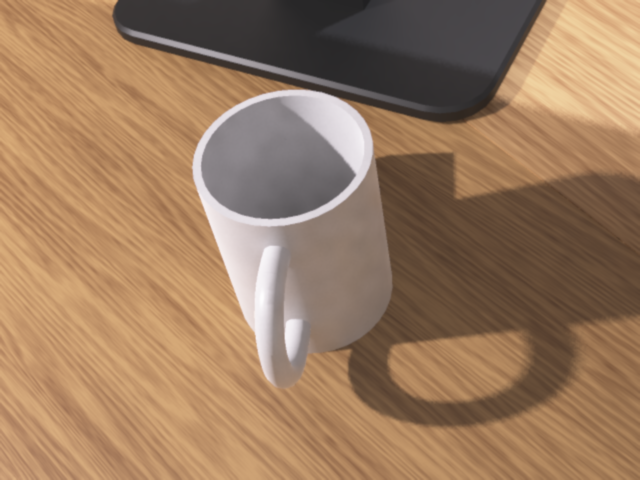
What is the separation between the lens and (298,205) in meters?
0.422

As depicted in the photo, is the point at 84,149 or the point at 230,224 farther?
the point at 84,149

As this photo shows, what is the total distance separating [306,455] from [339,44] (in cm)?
21.8

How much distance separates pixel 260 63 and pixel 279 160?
4.41 inches

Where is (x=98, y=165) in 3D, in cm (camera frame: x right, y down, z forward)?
(-10.9, -3.7, 48.2)

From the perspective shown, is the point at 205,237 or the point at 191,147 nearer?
the point at 205,237

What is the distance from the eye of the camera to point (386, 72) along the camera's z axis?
0.477 meters

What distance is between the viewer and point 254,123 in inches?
14.91

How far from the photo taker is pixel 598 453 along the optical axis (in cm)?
35.7

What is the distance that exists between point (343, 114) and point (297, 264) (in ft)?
0.195

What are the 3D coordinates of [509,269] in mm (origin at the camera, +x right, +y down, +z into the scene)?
(79, 12, 411)

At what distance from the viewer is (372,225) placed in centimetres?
36.3

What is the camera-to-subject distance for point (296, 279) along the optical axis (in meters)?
0.358

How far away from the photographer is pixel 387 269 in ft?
1.305

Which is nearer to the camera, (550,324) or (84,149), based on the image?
(550,324)

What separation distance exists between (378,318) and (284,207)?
6.3 centimetres

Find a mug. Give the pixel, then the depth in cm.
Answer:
[316, 248], 34.6 cm

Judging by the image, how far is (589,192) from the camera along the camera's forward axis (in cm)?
42.8
